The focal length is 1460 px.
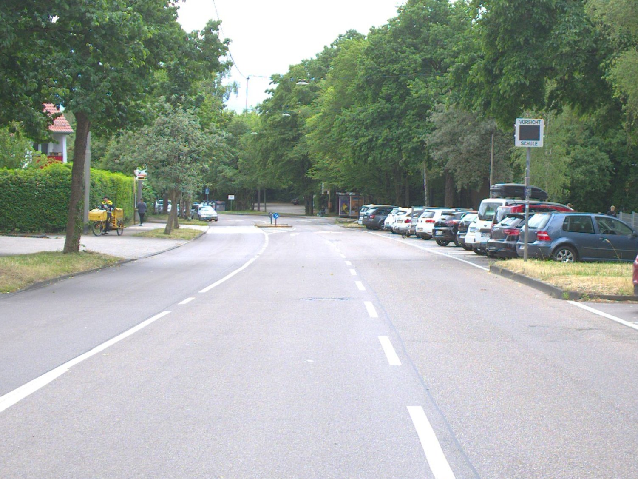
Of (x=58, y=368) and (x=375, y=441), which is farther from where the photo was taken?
(x=58, y=368)

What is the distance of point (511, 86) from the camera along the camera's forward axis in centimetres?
3803

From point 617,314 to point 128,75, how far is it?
16.8 m

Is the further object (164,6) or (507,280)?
(164,6)

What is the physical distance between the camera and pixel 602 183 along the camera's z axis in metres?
78.0

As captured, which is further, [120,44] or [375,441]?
[120,44]

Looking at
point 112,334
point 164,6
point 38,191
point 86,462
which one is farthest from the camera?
point 38,191

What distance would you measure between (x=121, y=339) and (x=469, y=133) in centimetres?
6148

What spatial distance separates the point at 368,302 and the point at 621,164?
56636mm

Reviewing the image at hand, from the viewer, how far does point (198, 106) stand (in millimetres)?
71535

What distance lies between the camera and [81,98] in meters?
34.3

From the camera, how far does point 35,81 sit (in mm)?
29704

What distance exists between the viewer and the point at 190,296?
24.7 meters

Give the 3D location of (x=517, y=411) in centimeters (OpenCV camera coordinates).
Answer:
(150, 129, 1098)

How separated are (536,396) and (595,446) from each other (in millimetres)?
2419

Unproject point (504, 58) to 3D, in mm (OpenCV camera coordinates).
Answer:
(5112, -4952, 39942)

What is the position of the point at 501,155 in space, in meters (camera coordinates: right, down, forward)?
(9.66, -4.41, 76.78)

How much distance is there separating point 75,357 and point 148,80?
2077 centimetres

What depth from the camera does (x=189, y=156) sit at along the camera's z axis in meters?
66.7

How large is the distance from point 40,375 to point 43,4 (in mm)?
16120

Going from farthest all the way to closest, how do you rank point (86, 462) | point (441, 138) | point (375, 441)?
point (441, 138)
point (375, 441)
point (86, 462)

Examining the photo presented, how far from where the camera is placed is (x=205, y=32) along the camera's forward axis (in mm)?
37199

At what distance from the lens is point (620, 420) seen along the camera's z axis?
413 inches
